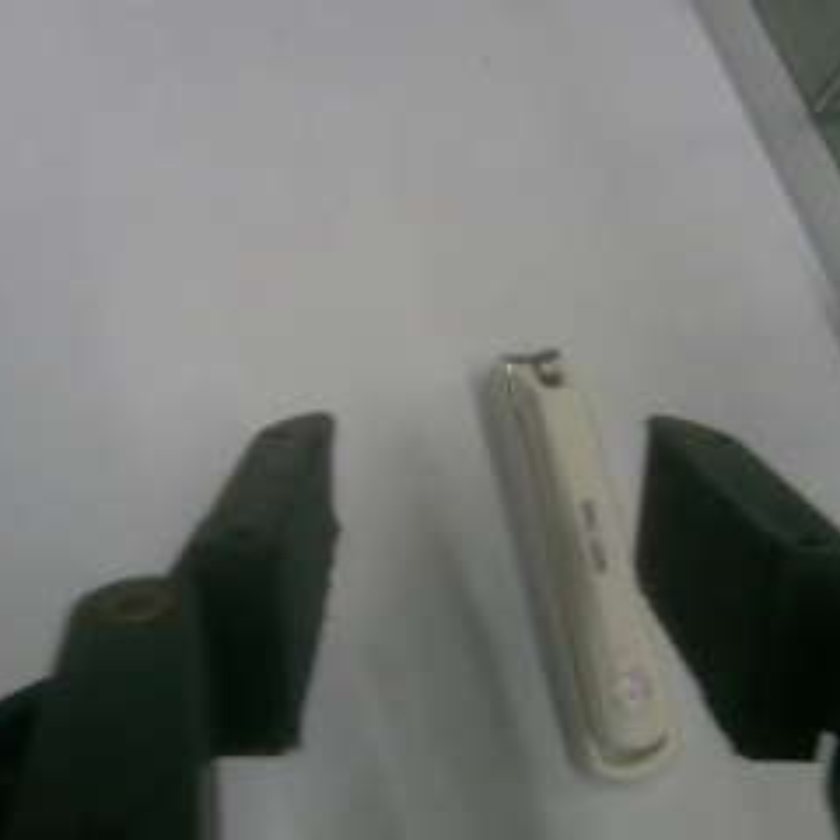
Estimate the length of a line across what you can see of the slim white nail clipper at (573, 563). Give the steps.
Actual size ≈ 7.2 cm
Edge pixels: (516, 355), (632, 774)
Size in pixels = sqrt((632 - 516)^2 + (774 - 355)^2) = 435 px
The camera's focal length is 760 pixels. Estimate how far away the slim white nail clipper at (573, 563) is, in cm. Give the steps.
Distance = focal length * actual size / size in pixels = 760 * 7.2 / 435 = 12.6 cm
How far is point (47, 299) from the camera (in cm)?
13.5
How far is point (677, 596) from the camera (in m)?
0.087
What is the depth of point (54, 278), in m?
0.136
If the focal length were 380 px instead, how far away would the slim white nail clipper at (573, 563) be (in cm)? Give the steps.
Distance = focal length * actual size / size in pixels = 380 * 7.2 / 435 = 6.3 cm
